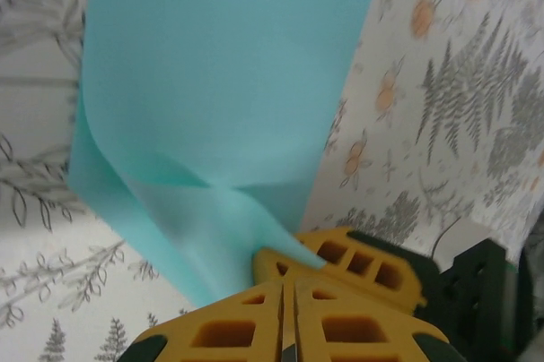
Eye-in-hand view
Operator: How far must the jaws travel forward to reach the level of the sheet at (223, 84)? Measure in millimetres.
Robot: 47 mm
Operator: What left/right and up/down correction puts the sheet at (223, 84) dead ahead of the jaws? Measure in millimetres.
Robot: left: 22 mm, up: 46 mm
